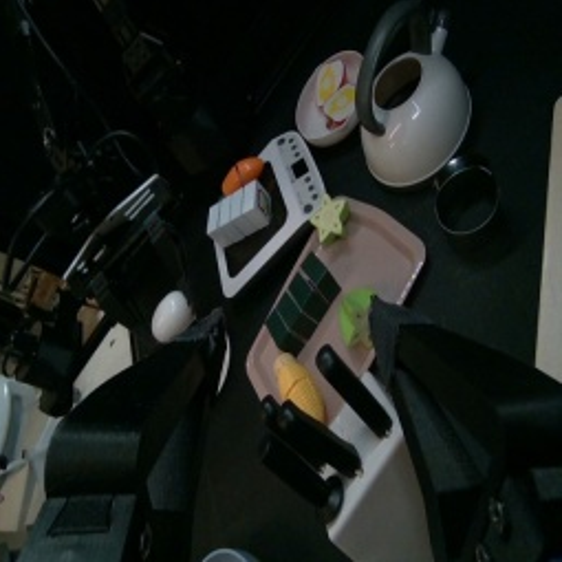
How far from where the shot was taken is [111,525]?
0.066 m

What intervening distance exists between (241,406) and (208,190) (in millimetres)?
392

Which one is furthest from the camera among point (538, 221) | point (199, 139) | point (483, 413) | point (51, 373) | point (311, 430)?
point (51, 373)

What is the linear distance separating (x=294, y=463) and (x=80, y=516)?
0.166 m

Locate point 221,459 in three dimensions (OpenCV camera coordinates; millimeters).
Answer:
(-81, 183, 471)

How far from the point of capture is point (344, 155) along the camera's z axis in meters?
0.505

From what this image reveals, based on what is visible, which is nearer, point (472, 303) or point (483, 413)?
point (483, 413)

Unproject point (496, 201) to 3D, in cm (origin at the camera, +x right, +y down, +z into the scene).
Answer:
(19.8, -5.5, 31.6)

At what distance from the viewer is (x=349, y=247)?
444mm

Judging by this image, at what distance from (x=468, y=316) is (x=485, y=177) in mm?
100

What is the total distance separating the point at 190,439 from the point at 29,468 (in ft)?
8.725

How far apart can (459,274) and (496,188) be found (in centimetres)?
6.9

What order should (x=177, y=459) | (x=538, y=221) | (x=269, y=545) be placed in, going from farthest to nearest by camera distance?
(x=269, y=545) > (x=538, y=221) > (x=177, y=459)

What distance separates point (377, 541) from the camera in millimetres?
224

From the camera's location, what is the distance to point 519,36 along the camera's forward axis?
0.394 meters

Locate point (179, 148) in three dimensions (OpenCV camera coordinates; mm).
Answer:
(-182, -178, 619)

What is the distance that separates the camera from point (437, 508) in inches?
3.91

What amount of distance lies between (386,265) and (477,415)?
33.6cm

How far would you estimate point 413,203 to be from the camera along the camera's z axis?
40.9cm

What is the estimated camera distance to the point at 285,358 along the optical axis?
42.2 cm

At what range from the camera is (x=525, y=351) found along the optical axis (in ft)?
0.959

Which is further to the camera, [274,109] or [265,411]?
[274,109]

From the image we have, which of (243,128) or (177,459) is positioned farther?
(243,128)
